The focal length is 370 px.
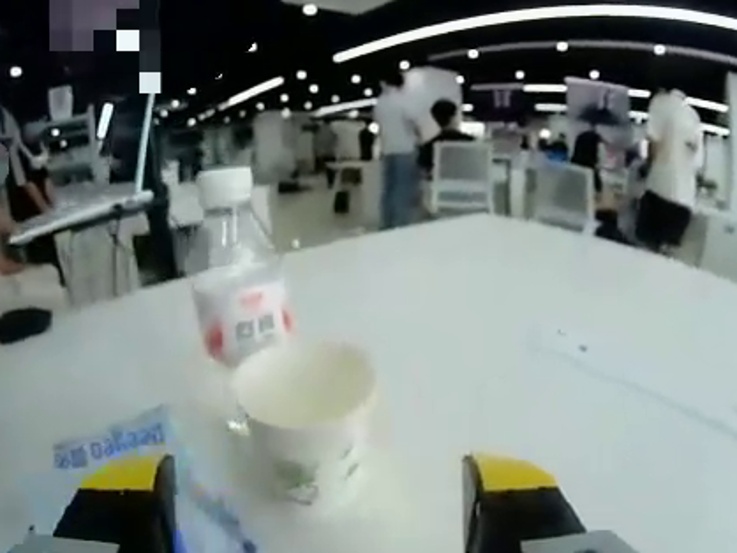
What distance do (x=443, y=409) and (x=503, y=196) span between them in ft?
11.551

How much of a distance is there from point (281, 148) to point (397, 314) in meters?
4.911

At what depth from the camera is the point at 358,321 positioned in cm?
40.7

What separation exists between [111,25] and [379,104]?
3.120 meters

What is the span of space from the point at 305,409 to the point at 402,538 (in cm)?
8.9

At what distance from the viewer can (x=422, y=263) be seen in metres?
0.611

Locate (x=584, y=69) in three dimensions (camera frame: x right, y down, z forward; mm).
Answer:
(3141, -2902, 4034)

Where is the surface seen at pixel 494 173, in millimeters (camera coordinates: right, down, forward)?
(1214, -977, 3335)

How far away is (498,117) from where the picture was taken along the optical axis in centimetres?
304.6

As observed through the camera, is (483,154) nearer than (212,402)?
No

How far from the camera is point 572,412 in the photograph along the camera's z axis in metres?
0.248

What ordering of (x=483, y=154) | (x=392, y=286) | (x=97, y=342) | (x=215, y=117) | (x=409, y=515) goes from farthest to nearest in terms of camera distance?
(x=215, y=117) → (x=483, y=154) → (x=392, y=286) → (x=97, y=342) → (x=409, y=515)

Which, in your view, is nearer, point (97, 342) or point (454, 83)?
point (97, 342)

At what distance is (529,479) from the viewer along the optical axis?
0.082 metres

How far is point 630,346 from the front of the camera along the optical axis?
33.2 cm

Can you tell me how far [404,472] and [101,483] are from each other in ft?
0.575

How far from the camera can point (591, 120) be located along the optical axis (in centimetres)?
249.5

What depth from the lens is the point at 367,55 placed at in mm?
4609

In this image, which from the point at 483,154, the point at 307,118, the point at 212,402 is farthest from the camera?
the point at 307,118

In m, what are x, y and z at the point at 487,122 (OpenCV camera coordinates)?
(1.131, -1.418, 3.142)

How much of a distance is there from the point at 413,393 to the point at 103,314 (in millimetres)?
424

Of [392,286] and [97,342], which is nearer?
[97,342]

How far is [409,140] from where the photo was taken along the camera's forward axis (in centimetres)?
325.1
